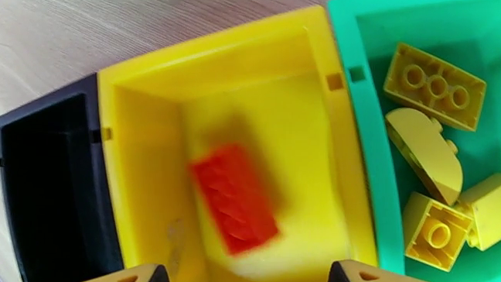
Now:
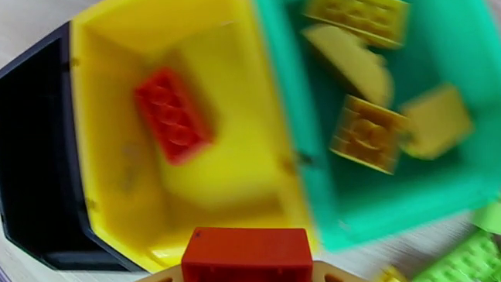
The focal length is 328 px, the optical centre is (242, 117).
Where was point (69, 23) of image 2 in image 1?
[96, 77]
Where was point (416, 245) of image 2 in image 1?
out of view
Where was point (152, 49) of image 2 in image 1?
[193, 99]
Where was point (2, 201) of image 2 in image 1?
[22, 260]
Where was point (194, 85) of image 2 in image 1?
[244, 149]
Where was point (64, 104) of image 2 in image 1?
[96, 183]
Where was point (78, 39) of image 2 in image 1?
[109, 103]
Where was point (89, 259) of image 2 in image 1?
out of view
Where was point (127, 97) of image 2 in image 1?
[168, 163]
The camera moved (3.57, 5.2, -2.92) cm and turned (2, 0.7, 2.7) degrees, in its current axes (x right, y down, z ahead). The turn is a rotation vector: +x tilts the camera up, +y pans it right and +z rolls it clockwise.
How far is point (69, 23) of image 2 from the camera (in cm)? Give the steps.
In image 1: (96, 77)
Lens distortion: too large to triangulate
Depth ≈ 19.3 cm
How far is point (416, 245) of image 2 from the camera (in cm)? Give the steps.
In image 1: out of view, so can't triangulate
Depth ≈ 18.8 cm
